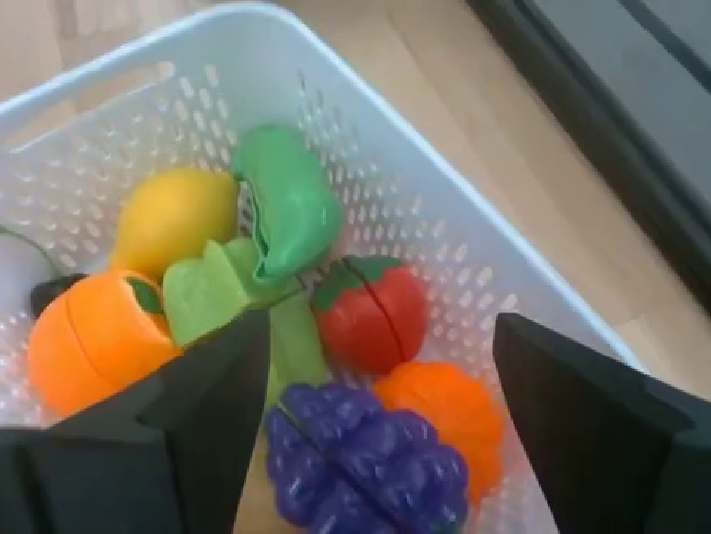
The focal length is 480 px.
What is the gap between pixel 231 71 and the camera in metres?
0.18

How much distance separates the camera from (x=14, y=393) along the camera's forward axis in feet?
0.46

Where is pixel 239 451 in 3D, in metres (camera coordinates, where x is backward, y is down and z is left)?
(-0.083, 0.032, 0.020)

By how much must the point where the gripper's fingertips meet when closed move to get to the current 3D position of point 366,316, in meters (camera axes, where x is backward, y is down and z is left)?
(-0.065, 0.000, 0.002)

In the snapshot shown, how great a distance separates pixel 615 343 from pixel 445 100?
0.19m

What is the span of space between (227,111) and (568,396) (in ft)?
0.54

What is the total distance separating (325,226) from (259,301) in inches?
1.36

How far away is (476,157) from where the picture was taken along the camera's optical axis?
0.26 m

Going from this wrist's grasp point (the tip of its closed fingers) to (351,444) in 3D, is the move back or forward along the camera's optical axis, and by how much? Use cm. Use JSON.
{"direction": "forward", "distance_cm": 2.1}

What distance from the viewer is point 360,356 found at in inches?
7.03

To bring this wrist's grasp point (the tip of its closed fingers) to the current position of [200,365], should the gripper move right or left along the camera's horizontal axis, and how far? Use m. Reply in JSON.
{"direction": "left", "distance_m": 0.031}

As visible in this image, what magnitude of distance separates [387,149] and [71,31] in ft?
0.77

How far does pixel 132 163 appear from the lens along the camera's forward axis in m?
0.18

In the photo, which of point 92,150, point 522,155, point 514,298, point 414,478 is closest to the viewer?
point 414,478

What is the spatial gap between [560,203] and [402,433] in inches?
6.71

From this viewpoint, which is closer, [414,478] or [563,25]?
[414,478]

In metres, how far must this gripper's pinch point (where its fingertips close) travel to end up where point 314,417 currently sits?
0.04

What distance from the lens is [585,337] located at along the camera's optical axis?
0.13m

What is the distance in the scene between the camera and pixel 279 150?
0.18 m

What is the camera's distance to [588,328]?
131 millimetres

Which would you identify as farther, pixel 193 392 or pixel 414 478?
pixel 414 478

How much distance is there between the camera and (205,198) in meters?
0.19

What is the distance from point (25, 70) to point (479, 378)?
0.29 meters

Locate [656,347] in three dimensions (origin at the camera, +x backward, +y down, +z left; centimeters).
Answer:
(-22.2, 3.7, -13.7)

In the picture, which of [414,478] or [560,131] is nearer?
[414,478]

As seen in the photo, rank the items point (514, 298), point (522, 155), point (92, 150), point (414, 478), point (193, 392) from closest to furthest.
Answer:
point (193, 392), point (414, 478), point (514, 298), point (92, 150), point (522, 155)

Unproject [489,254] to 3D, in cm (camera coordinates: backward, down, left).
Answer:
(-15.1, -0.4, -4.2)
